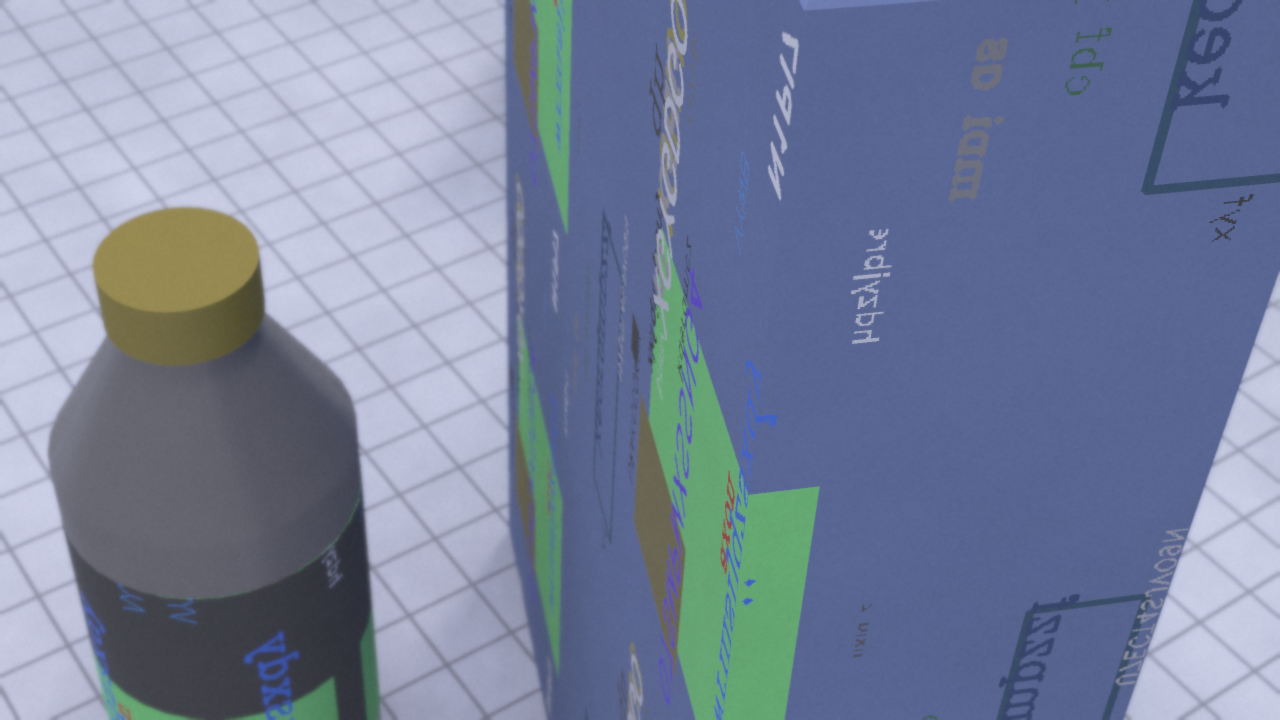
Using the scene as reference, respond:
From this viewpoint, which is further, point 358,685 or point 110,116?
point 110,116

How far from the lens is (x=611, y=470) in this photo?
32.3 centimetres

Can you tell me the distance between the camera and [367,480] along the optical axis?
521mm

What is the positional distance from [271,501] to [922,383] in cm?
18.5

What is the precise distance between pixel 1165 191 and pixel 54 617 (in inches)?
13.94

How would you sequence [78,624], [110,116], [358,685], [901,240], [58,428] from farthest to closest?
1. [110,116]
2. [78,624]
3. [358,685]
4. [58,428]
5. [901,240]

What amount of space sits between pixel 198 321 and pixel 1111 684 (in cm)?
17.4

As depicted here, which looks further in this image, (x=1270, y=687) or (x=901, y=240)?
(x=1270, y=687)

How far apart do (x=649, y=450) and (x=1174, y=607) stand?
0.854 ft

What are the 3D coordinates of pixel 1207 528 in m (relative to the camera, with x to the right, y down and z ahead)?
(0.152, 0.045, 0.521)

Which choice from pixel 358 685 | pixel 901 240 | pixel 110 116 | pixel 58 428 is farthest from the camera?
pixel 110 116

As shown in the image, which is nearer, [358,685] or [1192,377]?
[1192,377]

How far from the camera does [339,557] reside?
1.286 feet

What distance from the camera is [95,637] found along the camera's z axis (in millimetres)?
402

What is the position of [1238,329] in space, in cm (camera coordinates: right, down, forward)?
(6.7, -0.3, 21.9)

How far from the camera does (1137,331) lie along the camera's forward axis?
21.6 centimetres

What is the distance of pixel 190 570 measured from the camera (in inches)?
14.55

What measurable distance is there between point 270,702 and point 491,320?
19.0 cm

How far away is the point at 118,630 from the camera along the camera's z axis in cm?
38.9

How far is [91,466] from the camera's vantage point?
0.367 m

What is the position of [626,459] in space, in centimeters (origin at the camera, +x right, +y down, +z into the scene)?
(-0.2, 1.6, 30.6)

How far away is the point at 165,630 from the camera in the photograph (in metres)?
0.383

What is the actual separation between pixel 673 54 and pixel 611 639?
0.137 m
